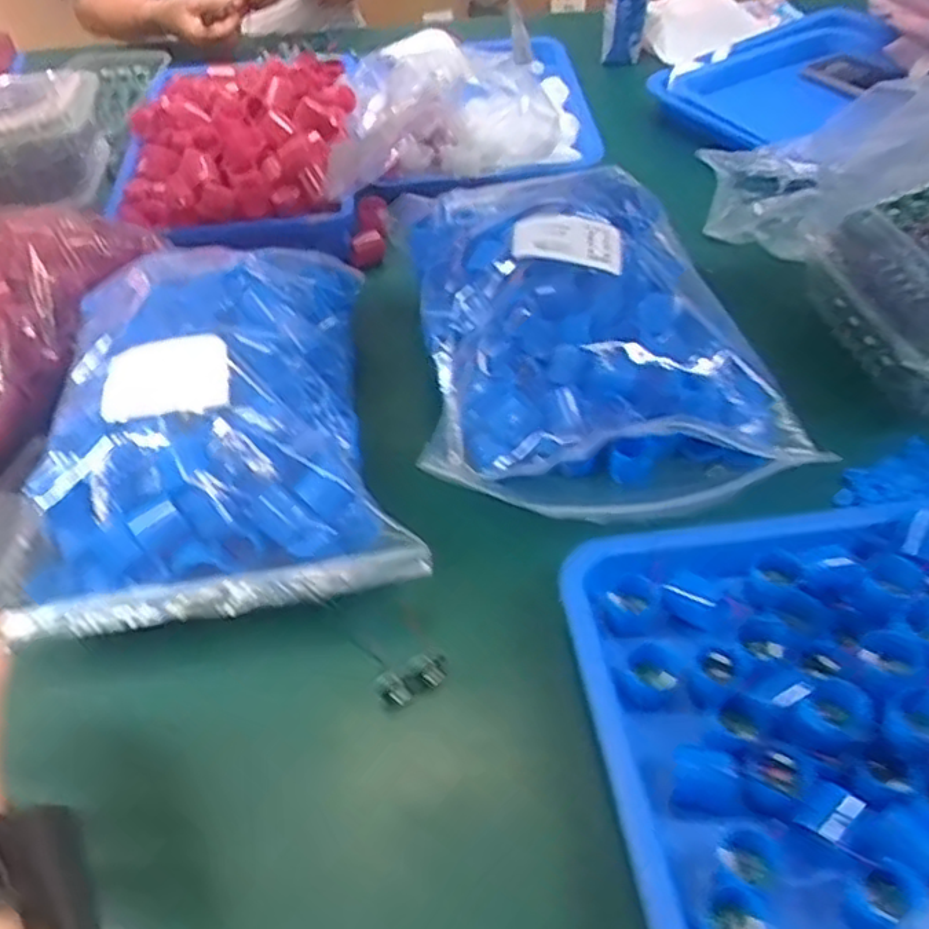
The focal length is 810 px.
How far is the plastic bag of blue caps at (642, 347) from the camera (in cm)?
63.1
